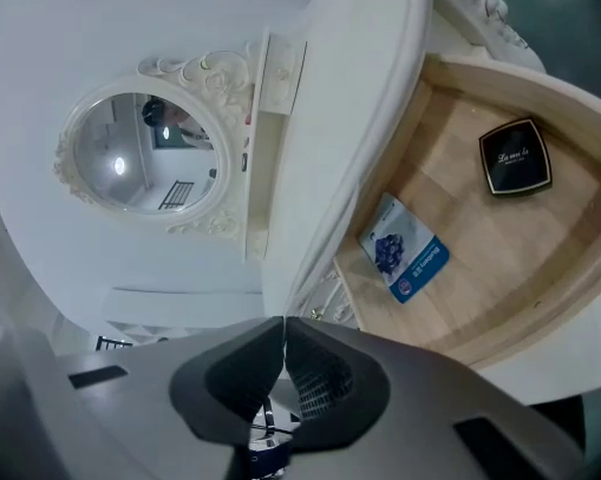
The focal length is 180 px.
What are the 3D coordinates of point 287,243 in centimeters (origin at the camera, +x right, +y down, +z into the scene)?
(-2.8, 0.8, 38.4)

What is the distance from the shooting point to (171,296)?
3.534 feet

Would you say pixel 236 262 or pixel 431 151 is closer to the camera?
pixel 431 151

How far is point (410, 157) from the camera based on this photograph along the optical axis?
9.08 inches

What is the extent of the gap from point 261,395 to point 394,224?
0.278 metres

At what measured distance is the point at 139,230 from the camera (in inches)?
23.62

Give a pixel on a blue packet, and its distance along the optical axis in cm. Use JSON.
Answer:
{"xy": [404, 248], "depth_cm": 25.2}

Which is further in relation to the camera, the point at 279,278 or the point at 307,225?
the point at 279,278

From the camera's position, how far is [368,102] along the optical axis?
0.125 meters

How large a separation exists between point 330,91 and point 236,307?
4.249ft

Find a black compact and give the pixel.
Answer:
(515, 158)

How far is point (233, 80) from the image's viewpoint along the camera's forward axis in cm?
34.2

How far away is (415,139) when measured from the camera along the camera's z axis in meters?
0.218

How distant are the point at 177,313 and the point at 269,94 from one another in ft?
4.366

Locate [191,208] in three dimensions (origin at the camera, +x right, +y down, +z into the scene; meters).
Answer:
(-0.412, -0.119, 0.599)

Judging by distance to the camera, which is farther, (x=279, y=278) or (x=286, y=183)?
(x=279, y=278)

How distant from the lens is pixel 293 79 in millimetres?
293

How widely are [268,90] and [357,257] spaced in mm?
390

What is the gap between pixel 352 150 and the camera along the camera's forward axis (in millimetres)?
156
